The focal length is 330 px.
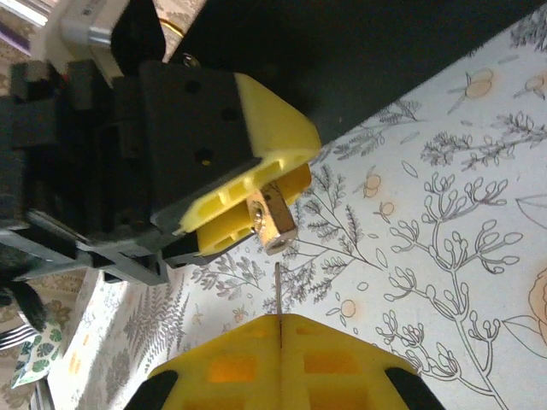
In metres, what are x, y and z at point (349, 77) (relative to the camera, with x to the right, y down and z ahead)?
(0.030, -0.052, 0.137)

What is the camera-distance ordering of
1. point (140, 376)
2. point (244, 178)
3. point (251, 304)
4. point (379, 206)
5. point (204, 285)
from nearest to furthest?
1. point (244, 178)
2. point (379, 206)
3. point (251, 304)
4. point (204, 285)
5. point (140, 376)

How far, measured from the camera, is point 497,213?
0.132 metres

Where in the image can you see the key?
(278, 290)

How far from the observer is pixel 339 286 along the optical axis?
17.9cm

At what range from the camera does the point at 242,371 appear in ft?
0.239

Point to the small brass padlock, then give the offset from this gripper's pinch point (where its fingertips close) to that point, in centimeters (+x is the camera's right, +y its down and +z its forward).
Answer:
[275,224], offset (-0.1, -2.8, 2.9)

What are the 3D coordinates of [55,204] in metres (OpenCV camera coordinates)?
(-0.061, 0.000, 0.092)

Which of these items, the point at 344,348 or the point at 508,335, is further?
the point at 508,335

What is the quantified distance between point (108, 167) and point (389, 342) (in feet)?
0.441

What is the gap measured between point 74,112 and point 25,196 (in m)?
0.035

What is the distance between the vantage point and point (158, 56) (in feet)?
0.583

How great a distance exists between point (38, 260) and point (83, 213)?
3.0cm

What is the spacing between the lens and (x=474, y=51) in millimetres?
165

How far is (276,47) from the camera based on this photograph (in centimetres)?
13.2

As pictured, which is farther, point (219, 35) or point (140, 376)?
point (140, 376)

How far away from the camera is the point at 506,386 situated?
112mm

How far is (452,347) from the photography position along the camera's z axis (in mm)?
128

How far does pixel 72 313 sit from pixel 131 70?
656 millimetres
